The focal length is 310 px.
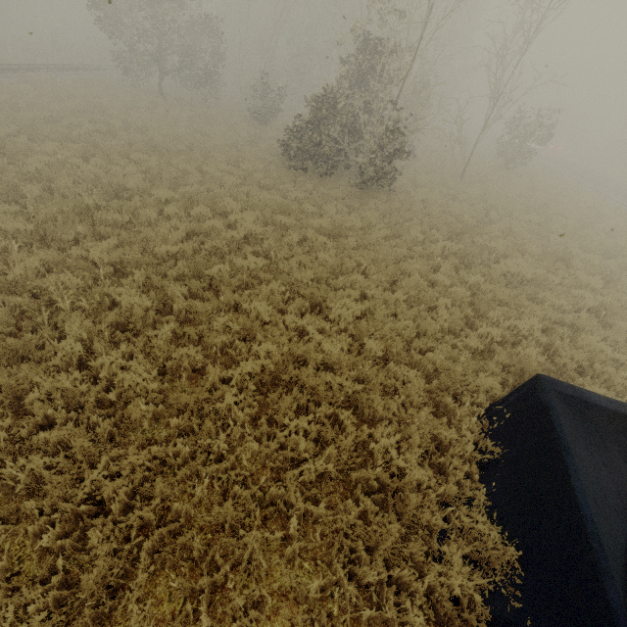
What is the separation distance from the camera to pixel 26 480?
376cm

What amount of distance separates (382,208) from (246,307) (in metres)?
9.16

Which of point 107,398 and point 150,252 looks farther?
point 150,252

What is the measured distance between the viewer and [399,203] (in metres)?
14.6

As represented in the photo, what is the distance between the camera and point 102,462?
155 inches

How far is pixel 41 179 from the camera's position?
34.1 feet

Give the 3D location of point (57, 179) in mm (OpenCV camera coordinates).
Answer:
(-8510, -4442, 10414)

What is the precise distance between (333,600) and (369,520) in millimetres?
998

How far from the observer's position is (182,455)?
14.3 feet

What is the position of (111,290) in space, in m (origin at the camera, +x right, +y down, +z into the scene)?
(-4.13, -0.47, 6.40)

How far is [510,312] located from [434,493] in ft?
17.6

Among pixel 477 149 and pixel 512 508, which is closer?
pixel 512 508

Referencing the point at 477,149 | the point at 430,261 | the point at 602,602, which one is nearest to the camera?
the point at 602,602

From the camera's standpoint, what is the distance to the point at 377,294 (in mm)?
8062

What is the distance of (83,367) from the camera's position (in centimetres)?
541

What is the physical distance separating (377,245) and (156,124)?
1617 centimetres

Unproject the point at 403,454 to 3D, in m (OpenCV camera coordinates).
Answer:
(1.39, 2.19, 4.88)

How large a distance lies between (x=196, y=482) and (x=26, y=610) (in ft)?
5.80

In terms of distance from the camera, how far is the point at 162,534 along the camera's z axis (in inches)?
143

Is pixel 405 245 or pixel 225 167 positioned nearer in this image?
pixel 405 245

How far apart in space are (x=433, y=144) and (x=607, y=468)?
32444 mm

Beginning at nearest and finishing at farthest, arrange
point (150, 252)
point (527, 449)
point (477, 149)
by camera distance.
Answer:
point (527, 449) → point (150, 252) → point (477, 149)

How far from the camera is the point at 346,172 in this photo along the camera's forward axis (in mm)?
17422
